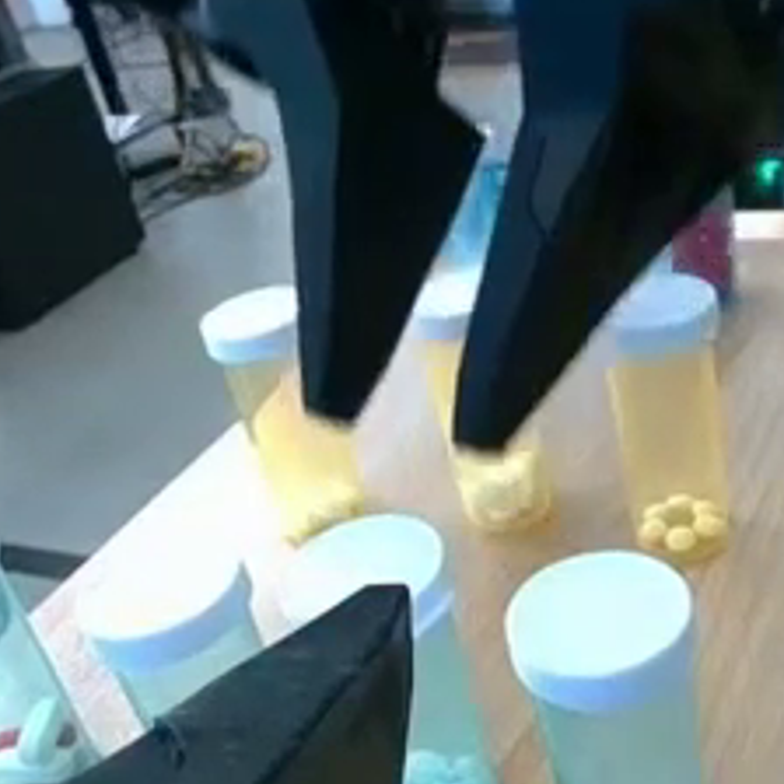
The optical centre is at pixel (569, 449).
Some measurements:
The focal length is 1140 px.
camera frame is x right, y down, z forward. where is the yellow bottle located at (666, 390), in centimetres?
(2.1, -1.2, 24.0)

